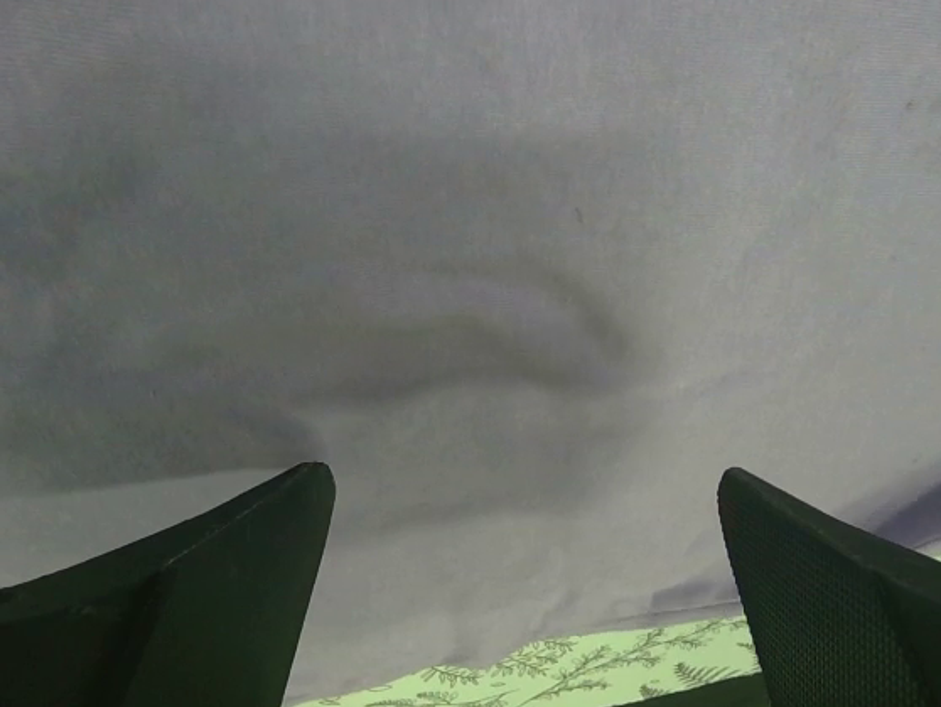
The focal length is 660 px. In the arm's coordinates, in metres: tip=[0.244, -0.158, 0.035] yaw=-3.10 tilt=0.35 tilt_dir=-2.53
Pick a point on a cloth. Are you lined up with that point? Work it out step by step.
Cloth: at (537, 259)
Going straight down, the gripper lands at: (498, 424)
Error right in the picture ≈ 0.009 m
Error up in the picture ≈ 0.046 m
Picture right, in the arm's axes = (cos(yaw), sin(yaw)) = (cos(-3.10), sin(-3.10)) = (-0.999, -0.042)
Picture up, in the arm's axes = (-sin(yaw), cos(yaw)) = (0.042, -0.999)
Move = error right × picture right + error up × picture up = 0.009 × (-0.999, -0.042) + 0.046 × (0.042, -0.999) = (-0.007, -0.046) m
New position = tip + move = (0.244, -0.158) + (-0.007, -0.046) = (0.237, -0.204) m
Length of the move = √((-0.007)² + (-0.046)²) = 0.047 m
Lined up (within 0.02 m)? 0.047 ≥ 0.02, so no
